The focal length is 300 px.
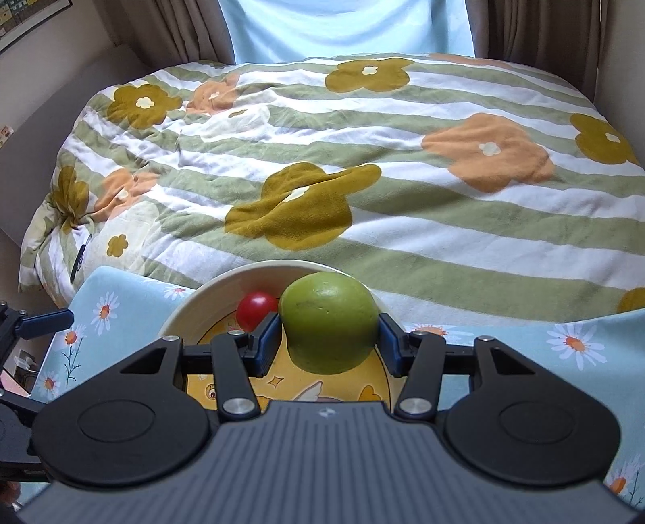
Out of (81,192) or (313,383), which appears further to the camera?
(81,192)

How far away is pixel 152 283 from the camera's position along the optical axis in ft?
0.953

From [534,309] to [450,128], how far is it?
1.441ft

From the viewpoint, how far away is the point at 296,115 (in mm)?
750

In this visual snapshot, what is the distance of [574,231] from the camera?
1.251 feet

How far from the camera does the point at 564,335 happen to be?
0.605 feet

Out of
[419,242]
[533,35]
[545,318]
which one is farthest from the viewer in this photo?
[533,35]

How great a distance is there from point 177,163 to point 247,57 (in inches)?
34.72

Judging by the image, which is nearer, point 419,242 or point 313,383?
point 313,383

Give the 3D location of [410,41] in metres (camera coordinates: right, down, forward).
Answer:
(0.369, -0.892, 1.041)

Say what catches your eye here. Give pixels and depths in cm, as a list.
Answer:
- plate [190,306]: 21.6 cm
- green round fruit [329,321]: 11.7 cm

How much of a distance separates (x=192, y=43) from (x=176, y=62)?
4.99 inches

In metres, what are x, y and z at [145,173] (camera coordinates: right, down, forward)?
(-0.566, -0.233, 0.804)

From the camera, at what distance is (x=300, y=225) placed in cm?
51.2

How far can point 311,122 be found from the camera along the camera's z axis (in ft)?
2.367

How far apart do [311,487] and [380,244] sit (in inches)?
17.34

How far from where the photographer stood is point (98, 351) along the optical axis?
0.810 feet

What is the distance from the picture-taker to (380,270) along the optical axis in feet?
1.451
